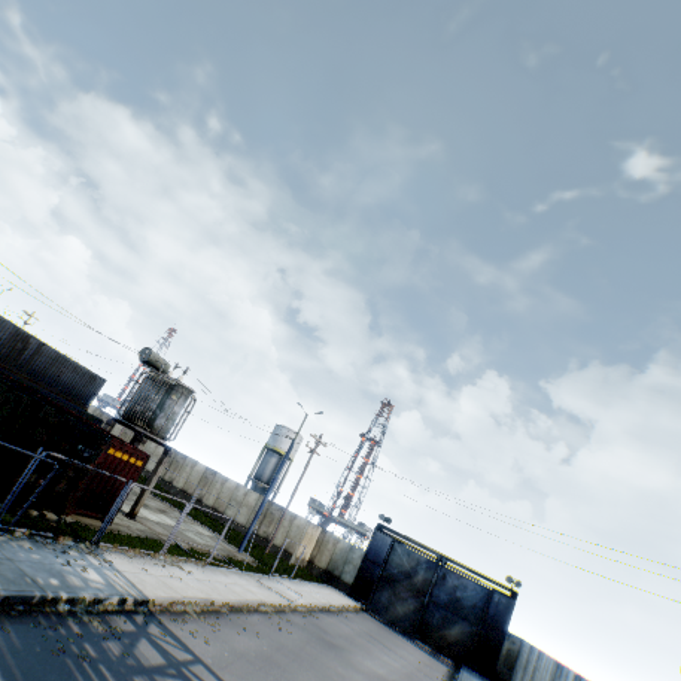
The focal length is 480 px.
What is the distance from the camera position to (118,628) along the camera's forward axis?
1004 centimetres

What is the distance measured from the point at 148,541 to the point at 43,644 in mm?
11738

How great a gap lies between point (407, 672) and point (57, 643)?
19211 mm

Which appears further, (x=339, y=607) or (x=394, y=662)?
(x=339, y=607)

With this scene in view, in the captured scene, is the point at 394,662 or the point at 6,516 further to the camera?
the point at 394,662

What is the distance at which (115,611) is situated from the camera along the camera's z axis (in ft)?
35.4

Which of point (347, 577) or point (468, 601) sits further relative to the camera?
point (347, 577)

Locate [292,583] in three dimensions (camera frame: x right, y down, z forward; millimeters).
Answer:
(-3069, 14881, 28831)

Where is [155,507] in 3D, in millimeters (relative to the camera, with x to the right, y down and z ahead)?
(-11834, 10699, 29096)

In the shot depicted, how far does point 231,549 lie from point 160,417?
12044 mm

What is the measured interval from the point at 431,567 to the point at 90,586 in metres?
32.5

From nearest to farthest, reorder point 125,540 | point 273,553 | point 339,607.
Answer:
1. point 125,540
2. point 339,607
3. point 273,553

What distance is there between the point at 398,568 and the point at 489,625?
7153mm

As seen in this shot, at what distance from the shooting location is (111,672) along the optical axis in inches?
320

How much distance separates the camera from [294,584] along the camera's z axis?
28561mm

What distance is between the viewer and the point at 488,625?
117 ft

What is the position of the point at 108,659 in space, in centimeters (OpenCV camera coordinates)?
(-439, 602, 852)

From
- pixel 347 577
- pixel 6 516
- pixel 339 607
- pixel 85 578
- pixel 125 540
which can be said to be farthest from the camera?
pixel 347 577

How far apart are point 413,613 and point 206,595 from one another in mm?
26516

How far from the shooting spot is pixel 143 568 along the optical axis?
14417mm

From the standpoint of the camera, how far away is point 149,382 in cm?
2208

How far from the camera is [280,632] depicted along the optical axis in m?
17.1

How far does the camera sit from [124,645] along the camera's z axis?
9.39 m
